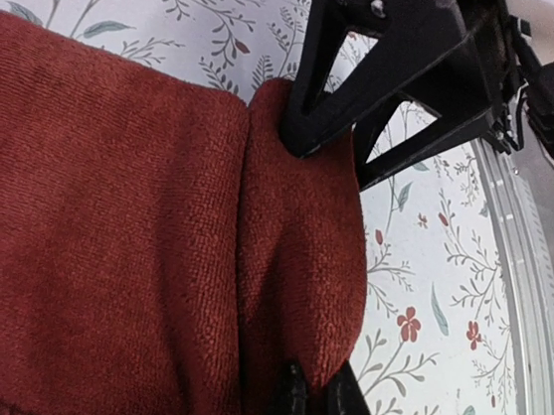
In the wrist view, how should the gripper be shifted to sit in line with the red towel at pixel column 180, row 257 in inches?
1.5 left, then 1.3 up

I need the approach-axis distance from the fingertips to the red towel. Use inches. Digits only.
0.5

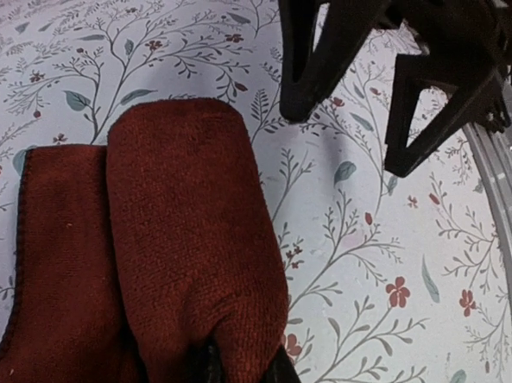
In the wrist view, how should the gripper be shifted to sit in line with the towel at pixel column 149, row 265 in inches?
1.1 left, then 1.3 up

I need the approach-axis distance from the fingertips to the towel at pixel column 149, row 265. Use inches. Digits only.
0.3

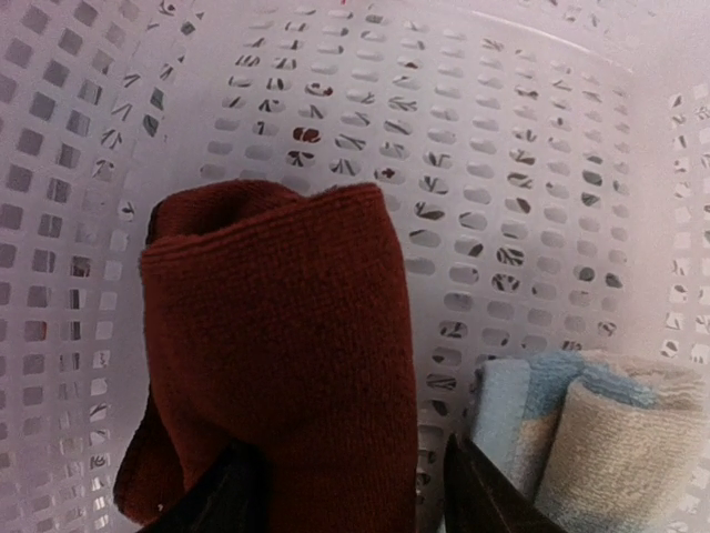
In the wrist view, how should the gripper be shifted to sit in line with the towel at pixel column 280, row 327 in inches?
0.6 left, then 1.7 up

